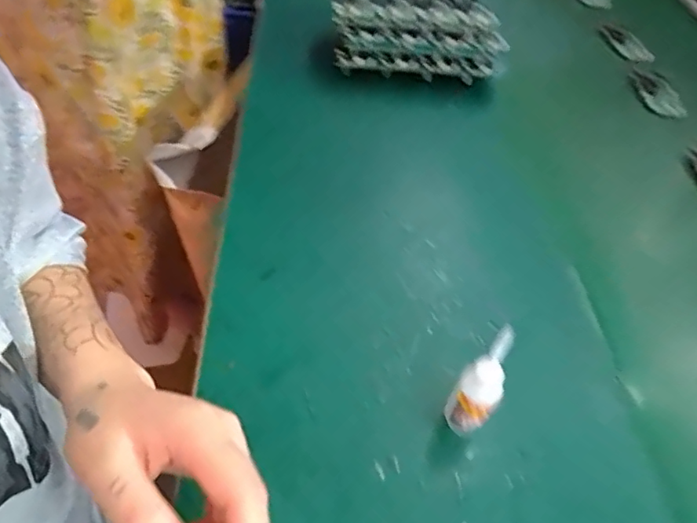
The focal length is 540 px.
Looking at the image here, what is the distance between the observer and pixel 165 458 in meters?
0.23

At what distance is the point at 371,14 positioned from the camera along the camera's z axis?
0.62 metres

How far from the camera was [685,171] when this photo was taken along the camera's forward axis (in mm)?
638

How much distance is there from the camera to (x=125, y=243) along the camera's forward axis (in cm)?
81.6

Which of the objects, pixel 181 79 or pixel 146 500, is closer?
pixel 146 500

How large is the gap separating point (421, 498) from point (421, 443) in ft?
0.11

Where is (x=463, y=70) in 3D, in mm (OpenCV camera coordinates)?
(130, -218, 631)

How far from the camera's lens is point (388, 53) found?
62.8 cm

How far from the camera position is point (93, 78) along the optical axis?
2.070 ft

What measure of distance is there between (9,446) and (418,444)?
234 mm

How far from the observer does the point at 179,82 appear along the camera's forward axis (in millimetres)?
744

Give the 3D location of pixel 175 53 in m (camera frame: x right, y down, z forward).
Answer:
(-0.229, -0.275, 0.705)

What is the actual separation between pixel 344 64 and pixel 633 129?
1.260 ft

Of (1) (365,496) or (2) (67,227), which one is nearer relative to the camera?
(1) (365,496)

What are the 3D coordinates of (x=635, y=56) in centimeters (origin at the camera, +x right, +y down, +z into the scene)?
(39.6, -28.5, 78.1)

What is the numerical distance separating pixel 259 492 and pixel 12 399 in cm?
13.4

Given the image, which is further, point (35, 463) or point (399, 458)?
point (399, 458)

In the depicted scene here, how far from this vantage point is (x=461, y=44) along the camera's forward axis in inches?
24.65

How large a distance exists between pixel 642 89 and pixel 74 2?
696 mm

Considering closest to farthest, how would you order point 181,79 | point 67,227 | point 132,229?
point 67,227, point 181,79, point 132,229

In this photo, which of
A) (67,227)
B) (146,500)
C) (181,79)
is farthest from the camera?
(181,79)

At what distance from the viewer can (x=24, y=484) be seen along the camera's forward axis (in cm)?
27.3

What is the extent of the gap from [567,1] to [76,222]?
3.022 feet
